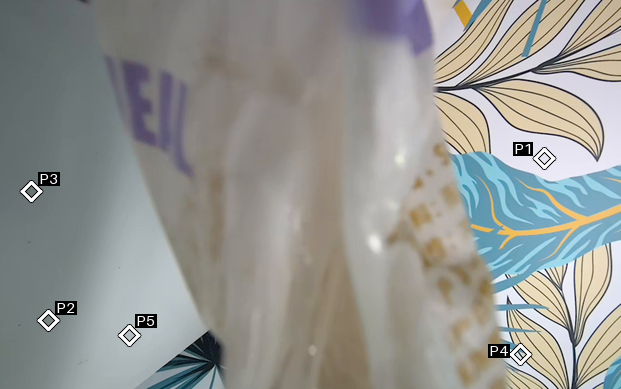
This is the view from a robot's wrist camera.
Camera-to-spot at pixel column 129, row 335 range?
0.355 meters.
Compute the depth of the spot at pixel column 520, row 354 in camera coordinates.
0.614 meters.
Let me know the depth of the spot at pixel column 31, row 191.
0.167 meters.
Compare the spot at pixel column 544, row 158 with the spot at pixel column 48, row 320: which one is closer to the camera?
The spot at pixel column 48, row 320.
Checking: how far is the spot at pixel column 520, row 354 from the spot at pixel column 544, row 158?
0.385 meters.
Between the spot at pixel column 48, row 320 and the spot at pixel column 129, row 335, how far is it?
0.132 meters.
